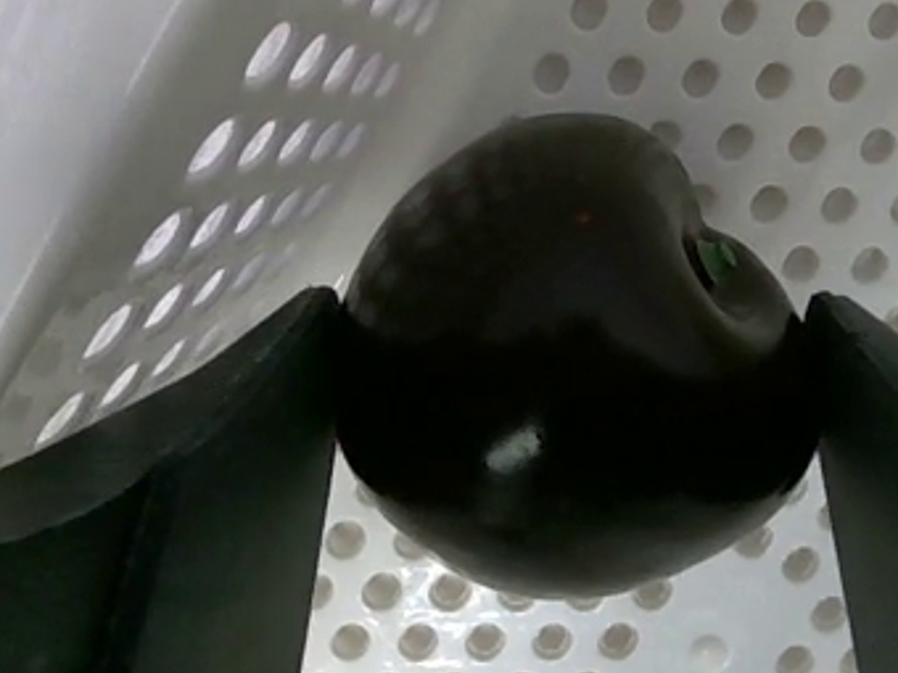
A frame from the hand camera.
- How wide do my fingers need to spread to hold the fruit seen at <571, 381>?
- 5.6 cm.
